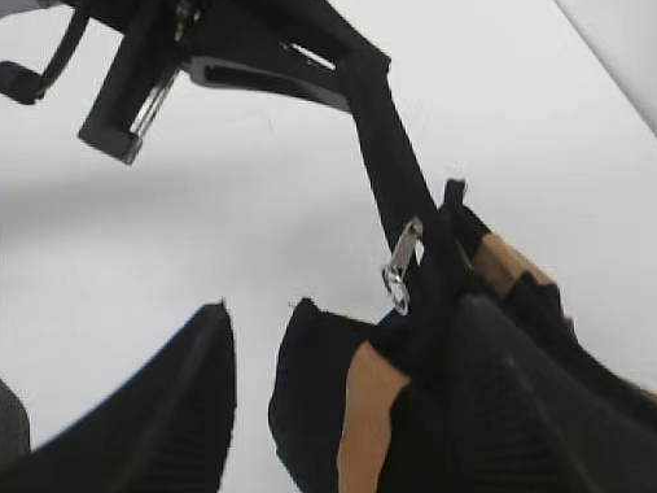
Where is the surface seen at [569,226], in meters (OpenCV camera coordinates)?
(0.202, -0.017, 0.527)

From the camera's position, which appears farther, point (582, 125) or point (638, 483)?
point (582, 125)

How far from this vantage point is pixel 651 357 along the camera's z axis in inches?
18.37

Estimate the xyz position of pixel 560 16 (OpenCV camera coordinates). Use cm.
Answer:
(24.6, -24.4, 65.9)

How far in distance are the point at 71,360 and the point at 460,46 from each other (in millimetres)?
462

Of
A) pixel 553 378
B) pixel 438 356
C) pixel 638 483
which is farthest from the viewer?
pixel 438 356

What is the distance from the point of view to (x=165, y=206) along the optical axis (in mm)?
548

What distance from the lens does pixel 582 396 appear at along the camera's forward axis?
85 mm

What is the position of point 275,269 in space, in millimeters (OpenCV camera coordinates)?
(-43, 18, 513)

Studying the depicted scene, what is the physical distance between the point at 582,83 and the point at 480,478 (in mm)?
585

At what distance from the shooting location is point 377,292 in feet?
1.639

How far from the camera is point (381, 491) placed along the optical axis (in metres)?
0.328

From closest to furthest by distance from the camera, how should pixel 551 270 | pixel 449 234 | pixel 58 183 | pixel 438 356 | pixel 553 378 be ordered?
pixel 553 378 < pixel 438 356 < pixel 449 234 < pixel 551 270 < pixel 58 183

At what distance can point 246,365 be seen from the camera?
1.549 feet

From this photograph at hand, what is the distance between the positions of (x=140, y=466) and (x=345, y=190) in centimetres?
48.8

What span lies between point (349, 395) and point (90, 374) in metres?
0.252

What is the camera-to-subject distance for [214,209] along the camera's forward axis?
1.791 feet

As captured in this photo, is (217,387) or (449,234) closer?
(217,387)

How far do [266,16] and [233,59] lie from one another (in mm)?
24

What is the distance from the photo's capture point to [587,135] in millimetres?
576

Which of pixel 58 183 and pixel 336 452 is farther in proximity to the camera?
pixel 58 183

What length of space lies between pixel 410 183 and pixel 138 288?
1.021 ft

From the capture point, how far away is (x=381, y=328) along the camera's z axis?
29.2cm
